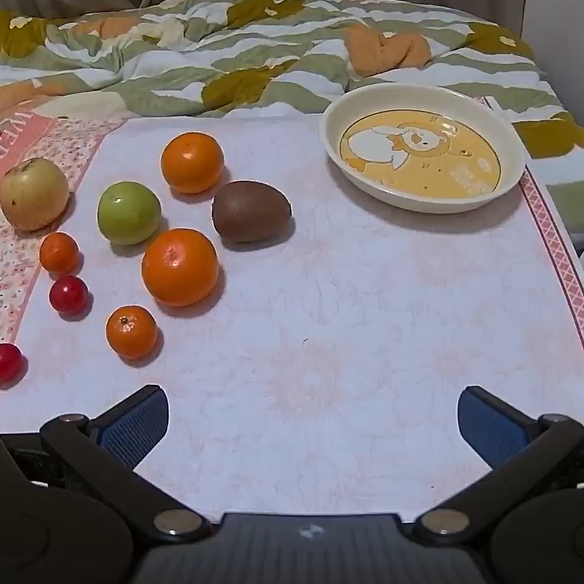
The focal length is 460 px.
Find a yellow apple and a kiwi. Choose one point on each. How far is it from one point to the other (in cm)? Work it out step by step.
Yellow apple: at (33, 194), depth ≈ 35.8 cm
Kiwi: at (251, 210), depth ≈ 35.1 cm
Difference in the image plane ≈ 20.8 cm
Depth difference = 35.8 - 35.1 = 0.7 cm
Distance = sqrt(difference in the image plane^2 + depth difference^2) = sqrt(20.8^2 + 0.7^2) = 20.8 cm
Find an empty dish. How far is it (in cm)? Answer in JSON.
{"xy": [425, 146], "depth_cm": 44.0}
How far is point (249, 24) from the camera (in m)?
1.084
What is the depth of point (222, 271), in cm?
35.4
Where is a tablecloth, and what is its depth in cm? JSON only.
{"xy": [364, 323], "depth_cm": 32.4}
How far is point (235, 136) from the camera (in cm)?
46.4
